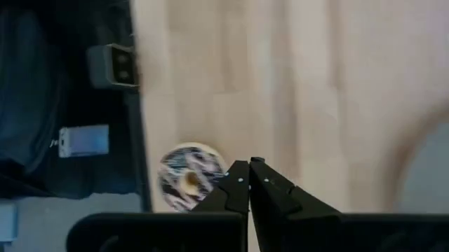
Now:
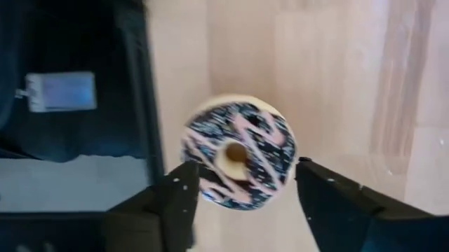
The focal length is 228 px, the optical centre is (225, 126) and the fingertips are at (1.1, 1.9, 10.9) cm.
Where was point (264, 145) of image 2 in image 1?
[204, 172]
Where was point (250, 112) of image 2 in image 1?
[196, 152]
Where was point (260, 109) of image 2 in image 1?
[202, 150]
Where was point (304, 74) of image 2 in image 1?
[231, 129]
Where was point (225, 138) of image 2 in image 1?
[183, 168]
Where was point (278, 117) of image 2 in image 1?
[213, 155]
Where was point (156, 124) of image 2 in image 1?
[145, 163]
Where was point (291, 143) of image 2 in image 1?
[220, 170]
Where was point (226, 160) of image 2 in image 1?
[184, 182]
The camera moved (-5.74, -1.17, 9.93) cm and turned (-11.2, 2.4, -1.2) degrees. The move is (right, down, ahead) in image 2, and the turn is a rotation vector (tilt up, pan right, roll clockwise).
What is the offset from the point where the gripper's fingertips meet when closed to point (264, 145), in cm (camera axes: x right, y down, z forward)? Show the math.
Match in image 1: (204, 172)
Lens distortion: small
Corrected for the turn = (204, 172) rotated by (11.2, -2.4, 1.2) degrees = (194, 126)
Disparity in x = 194 - 264 = -70 px
Pixels from centre = 194 - 225 = -31 px
Depth = (focal length · move right - pixels from centre · move ahead) / disparity = (228 · (-5.74) - (-31) · 9.93) / (-70) = (-1308.72 - (-307.83)) / (-70) = -1000.89 / (-70) = 14.3 cm
Right of the camera = (x - centre x) · depth / focal length = (264 - 225) · 14.3 / 228 = 2.4 cm
Down from the camera = (y - centre y) · depth / focal length = (145 - 126) · 14.3 / 228 = 1.2 cm
From the fingertips = (right, down, depth) - fingertips = (2.4, 1.2, 14.3) - (1.1, 1.9, 10.9) = (1.3, -0.7, 3.4) cm
Between the fingers? no
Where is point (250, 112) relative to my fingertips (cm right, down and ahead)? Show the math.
Match in image 1: (196, 152)
Lens distortion: small
Corrected for the turn = (196, 152) rotated by (11.2, -2.4, 1.2) degrees = (186, 107)
Disparity in x = 186 - 250 = -64 px
Pixels from centre = 186 - 225 = -39 px
Depth = (focal length · move right - pixels from centre · move ahead) / disparity = (228 · (-5.74) - (-39) · 9.93) / (-64) = (-1308.72 - (-387.27)) / (-64) = -921.45 / (-64) = 14.4 cm
Right of the camera = (x - centre x) · depth / focal length = (250 - 225) · 14.4 / 228 = 1.6 cm
Down from the camera = (y - centre y) · depth / focal length = (112 - 126) · 14.4 / 228 = -0.9 cm
From the fingertips = (right, down, depth) - fingertips = (1.6, -0.9, 14.4) - (1.1, 1.9, 10.9) = (0.5, -2.8, 3.5) cm
Between the fingers? no
